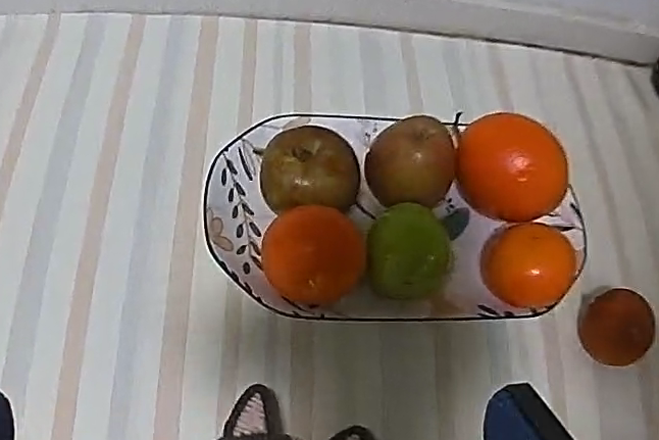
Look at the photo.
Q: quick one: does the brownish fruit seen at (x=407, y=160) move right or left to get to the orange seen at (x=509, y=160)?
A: right
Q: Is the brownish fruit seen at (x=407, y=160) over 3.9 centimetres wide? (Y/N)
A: Y
